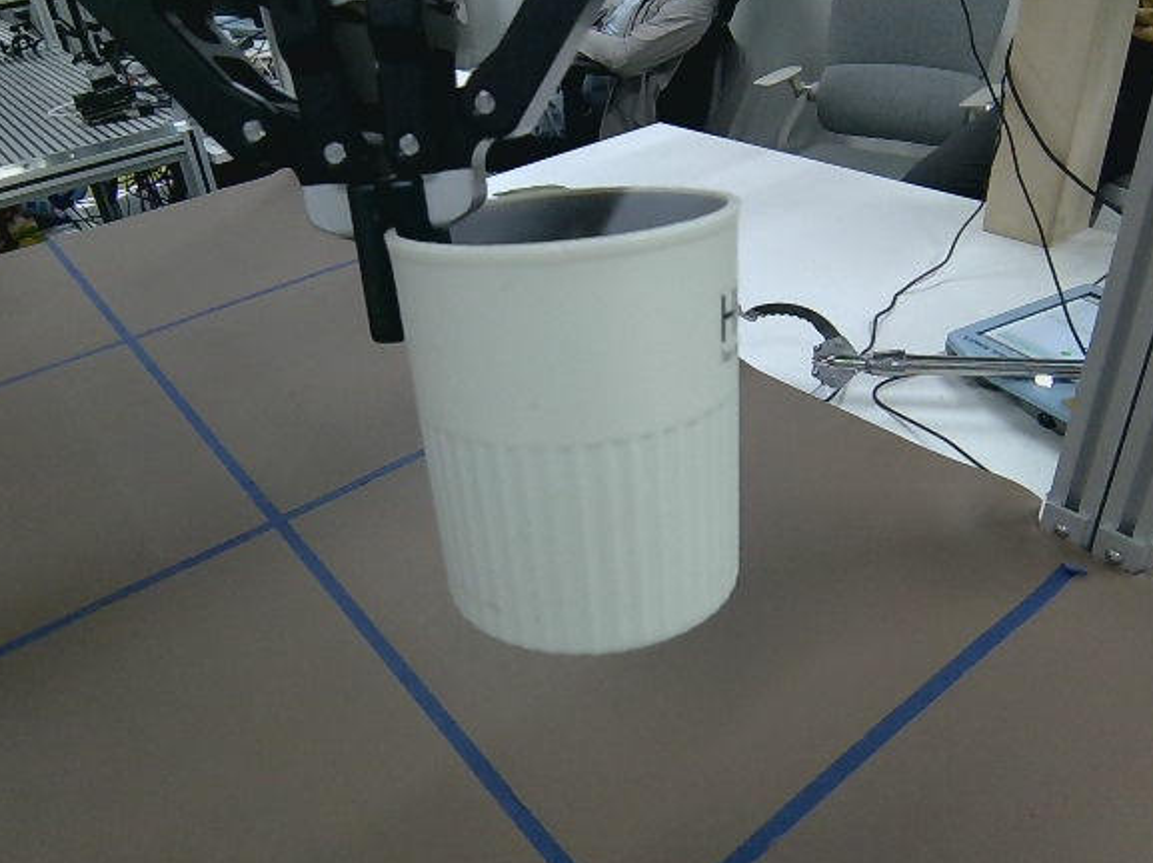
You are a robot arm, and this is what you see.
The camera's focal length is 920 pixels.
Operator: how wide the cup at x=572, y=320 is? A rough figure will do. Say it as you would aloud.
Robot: Eight centimetres.
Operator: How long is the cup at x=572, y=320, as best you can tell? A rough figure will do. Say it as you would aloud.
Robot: Thirteen centimetres.
